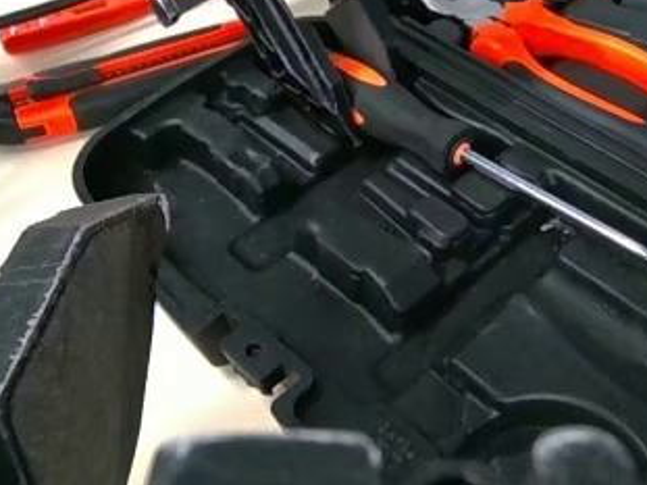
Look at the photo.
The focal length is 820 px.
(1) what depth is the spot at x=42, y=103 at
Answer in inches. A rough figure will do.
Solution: Around 14 in
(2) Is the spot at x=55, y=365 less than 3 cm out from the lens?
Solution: No
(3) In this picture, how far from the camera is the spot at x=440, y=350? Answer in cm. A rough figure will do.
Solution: Around 25 cm
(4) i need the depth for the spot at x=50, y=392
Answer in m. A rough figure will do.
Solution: Around 0.07 m
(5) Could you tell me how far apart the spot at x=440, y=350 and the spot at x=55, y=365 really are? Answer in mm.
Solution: Around 195 mm
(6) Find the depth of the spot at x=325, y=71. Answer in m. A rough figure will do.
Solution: Around 0.30 m
